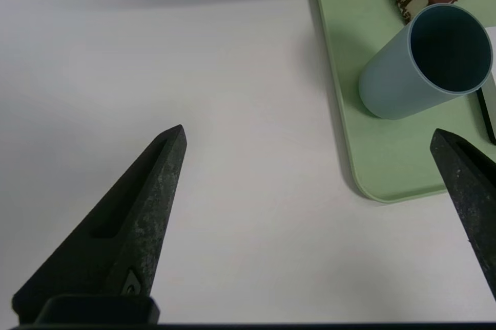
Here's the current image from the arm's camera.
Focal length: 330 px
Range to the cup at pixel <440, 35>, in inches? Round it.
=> The cup at pixel <440, 35> sits about 11 in away.
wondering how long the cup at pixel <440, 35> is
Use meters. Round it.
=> 0.11 m end to end.
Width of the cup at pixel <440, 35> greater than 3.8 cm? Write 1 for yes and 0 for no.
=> 1
